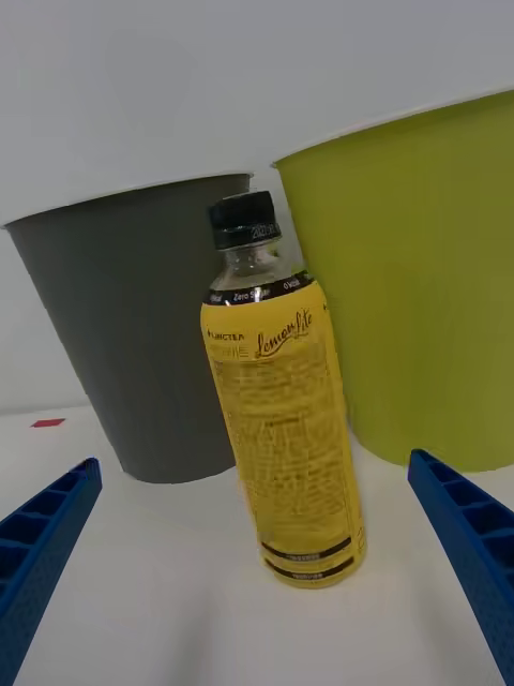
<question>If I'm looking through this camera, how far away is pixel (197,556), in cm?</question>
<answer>26.8 cm.</answer>
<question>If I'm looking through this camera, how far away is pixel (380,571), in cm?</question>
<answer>22.9 cm.</answer>
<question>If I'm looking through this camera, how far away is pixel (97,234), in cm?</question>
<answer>26.1 cm.</answer>
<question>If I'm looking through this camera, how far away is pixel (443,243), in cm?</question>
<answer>22.8 cm.</answer>
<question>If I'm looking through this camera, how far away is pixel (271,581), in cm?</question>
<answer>23.9 cm.</answer>
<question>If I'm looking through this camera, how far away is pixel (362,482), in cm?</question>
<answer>30.3 cm.</answer>
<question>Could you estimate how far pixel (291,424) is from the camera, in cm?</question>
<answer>19.4 cm.</answer>
